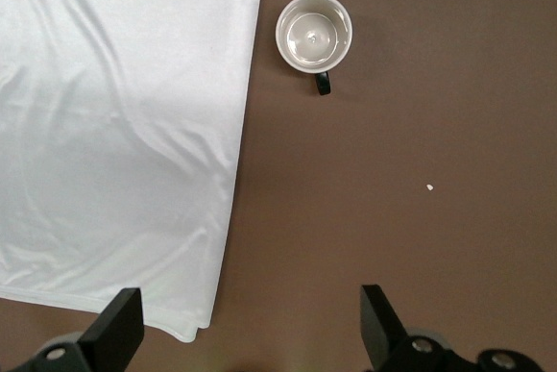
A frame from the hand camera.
Measuring in pixels up from the bottom edge of the photo, is the black handle at a lesser height than the cup?
yes
Reading the photo as a north-up map, which of the cup or the black handle would you reach first when walking in from its southern edge?
the black handle
